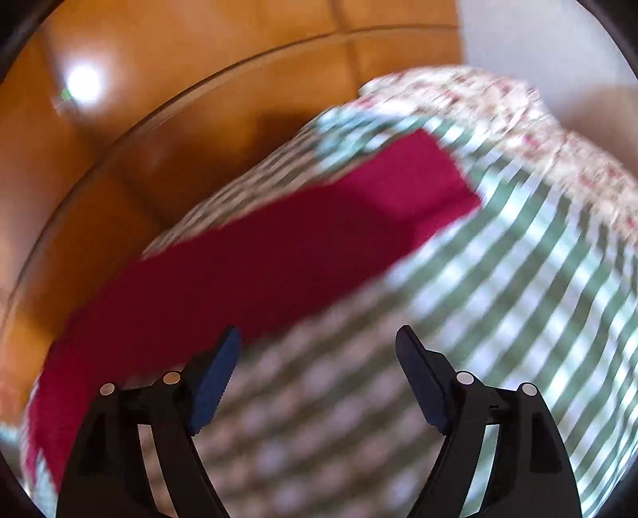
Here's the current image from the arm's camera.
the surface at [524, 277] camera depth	13.6 cm
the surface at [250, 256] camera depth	21.0 cm
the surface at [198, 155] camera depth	32.0 cm
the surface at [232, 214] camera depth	25.2 cm
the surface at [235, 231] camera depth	23.2 cm
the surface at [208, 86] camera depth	25.6 cm
